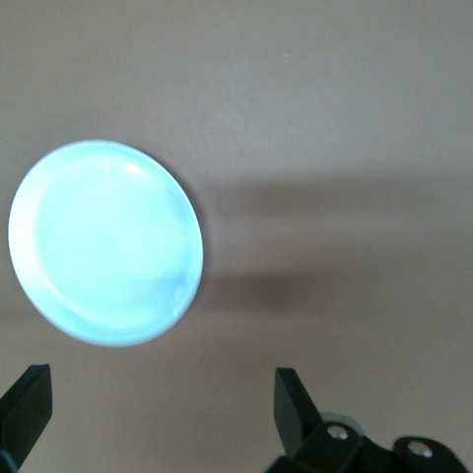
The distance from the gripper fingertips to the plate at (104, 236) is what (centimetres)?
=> 21.0
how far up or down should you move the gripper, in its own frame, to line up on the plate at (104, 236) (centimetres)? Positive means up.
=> 3.8
